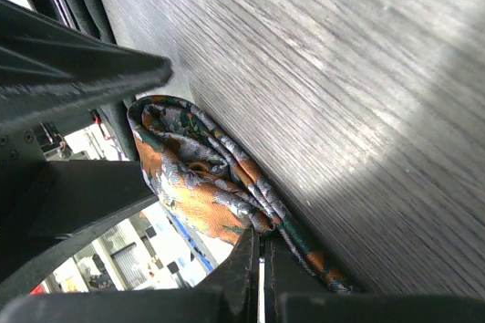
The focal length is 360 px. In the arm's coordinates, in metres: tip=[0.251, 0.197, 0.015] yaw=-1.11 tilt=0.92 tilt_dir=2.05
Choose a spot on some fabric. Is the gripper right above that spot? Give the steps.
Fabric: pixel (201, 175)
Going straight down, the gripper lands at: (275, 232)
Error right in the picture ~ -0.028 m
Error up in the picture ~ 0.022 m
Picture right, in the arm's axes = (cos(yaw), sin(yaw)) = (cos(-1.11), sin(-1.11)) = (0.445, -0.896)
Picture up, in the arm's axes = (-sin(yaw), cos(yaw)) = (0.896, 0.445)
Move = error right * picture right + error up * picture up = -0.028 * (0.445, -0.896) + 0.022 * (0.896, 0.445) = (0.007, 0.035) m
Target = tip + move = (0.251, 0.197) + (0.007, 0.035) = (0.258, 0.232) m
Distance to move = sqrt(0.007**2 + 0.035**2) = 0.036 m
Lined up (within 0.02 m)? 0.036 >= 0.02, so no
